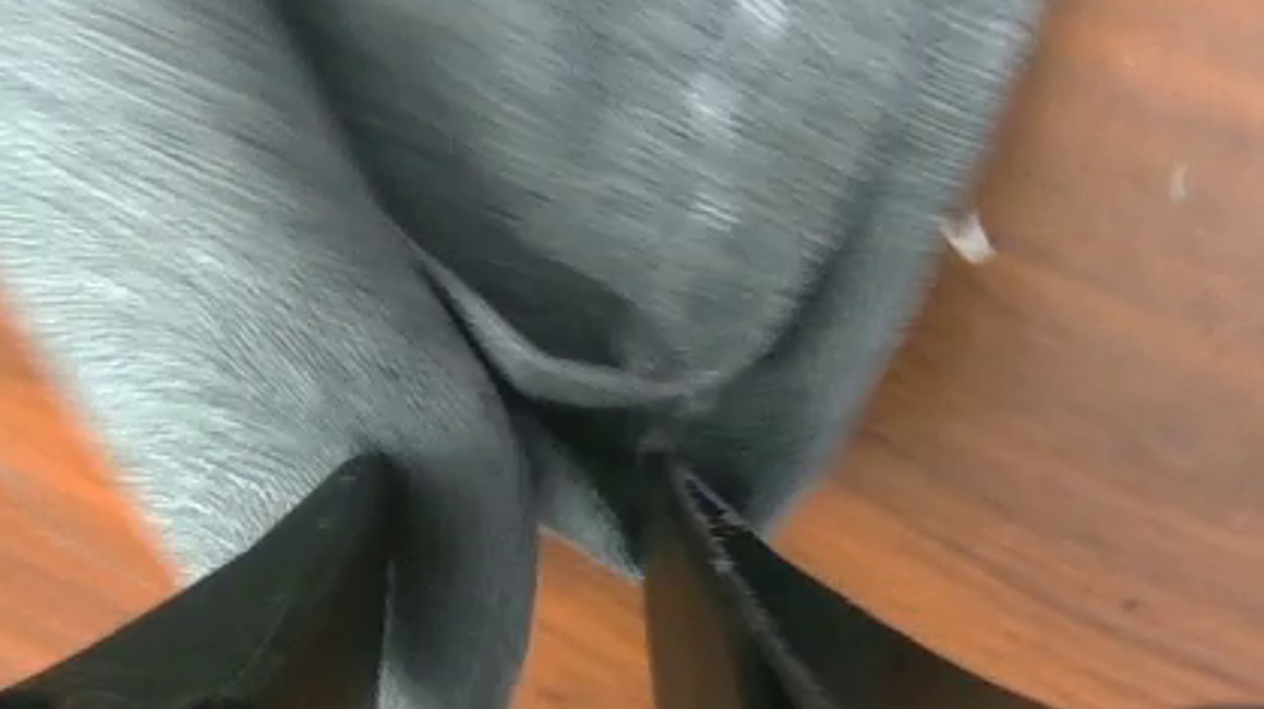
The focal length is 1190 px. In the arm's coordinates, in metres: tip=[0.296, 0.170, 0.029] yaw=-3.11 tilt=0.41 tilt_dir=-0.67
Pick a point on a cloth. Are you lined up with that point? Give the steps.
Cloth: at (450, 34)
Going straight down, the gripper lands at: (513, 484)
Gap right in the picture ≈ -0.013 m
Gap up in the picture ≈ 0.051 m
Picture right, in the arm's axes = (cos(yaw), sin(yaw)) = (cos(-3.11), sin(-3.11)) = (-1.000, -0.032)
Picture up, in the arm's axes = (-sin(yaw), cos(yaw)) = (0.032, -1.000)
Move = gap right × picture right + gap up × picture up = -0.013 × (-1.000, -0.032) + 0.051 × (0.032, -1.000) = (0.015, -0.051) m
New position = tip + move = (0.296, 0.170) + (0.015, -0.051) = (0.311, 0.119) m
Distance to move = √(0.015² + (-0.051)²) = 0.053 m
Lined up (within 0.02 m)? 0.053 ≥ 0.02, so no
